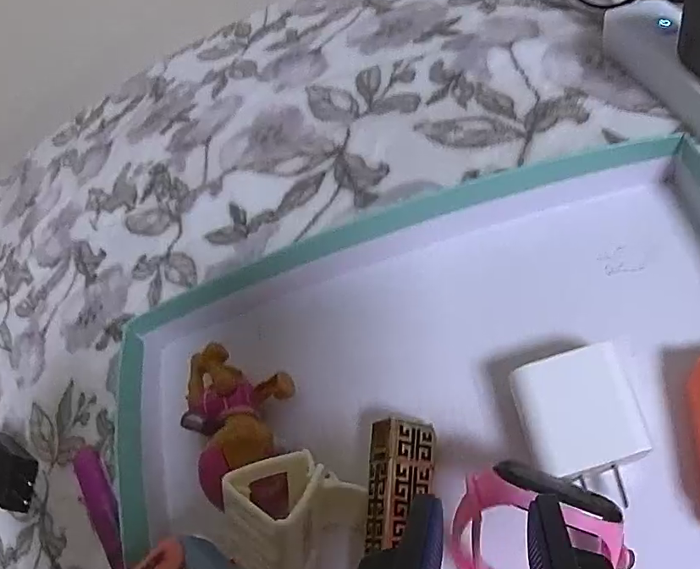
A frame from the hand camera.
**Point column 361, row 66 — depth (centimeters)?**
34.6 cm

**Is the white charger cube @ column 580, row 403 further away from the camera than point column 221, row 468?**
no

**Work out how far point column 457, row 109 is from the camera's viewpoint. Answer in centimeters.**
29.1 cm

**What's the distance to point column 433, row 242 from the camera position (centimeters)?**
24.5 cm

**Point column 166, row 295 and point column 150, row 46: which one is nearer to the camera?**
point column 166, row 295

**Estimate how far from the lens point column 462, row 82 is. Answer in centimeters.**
30.2 cm

